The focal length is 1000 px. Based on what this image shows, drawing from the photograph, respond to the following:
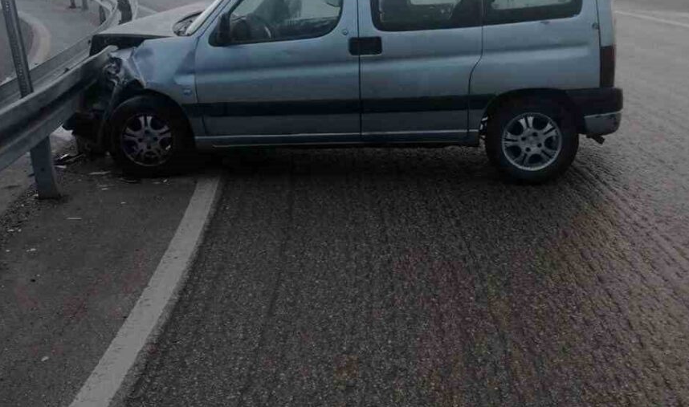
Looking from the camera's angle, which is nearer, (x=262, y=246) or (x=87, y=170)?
(x=262, y=246)

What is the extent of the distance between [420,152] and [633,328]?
3961mm

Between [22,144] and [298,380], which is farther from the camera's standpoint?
[22,144]

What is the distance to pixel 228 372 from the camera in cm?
450

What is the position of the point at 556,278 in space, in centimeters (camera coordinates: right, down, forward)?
(118, 42, 556)

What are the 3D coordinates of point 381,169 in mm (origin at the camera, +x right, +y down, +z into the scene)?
(299, -270, 8022)

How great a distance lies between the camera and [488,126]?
24.5ft

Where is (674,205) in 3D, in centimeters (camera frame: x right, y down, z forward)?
(225, 2, 679)

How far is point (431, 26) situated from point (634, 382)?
3710 millimetres

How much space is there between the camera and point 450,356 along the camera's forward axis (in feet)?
15.1

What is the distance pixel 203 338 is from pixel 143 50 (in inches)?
145

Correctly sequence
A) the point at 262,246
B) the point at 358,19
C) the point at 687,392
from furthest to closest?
the point at 358,19, the point at 262,246, the point at 687,392

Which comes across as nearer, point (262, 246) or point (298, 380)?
point (298, 380)

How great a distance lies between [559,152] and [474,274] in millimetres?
2065

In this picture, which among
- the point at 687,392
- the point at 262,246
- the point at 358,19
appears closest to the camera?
the point at 687,392

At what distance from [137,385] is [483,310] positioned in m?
1.79

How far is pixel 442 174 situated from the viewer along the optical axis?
25.8 ft

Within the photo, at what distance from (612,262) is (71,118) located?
4.65 meters

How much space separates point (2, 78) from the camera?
43.2 ft

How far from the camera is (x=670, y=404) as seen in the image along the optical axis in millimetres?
4111

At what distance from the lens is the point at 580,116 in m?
7.34

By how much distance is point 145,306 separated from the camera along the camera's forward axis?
532 cm

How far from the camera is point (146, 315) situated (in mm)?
5195
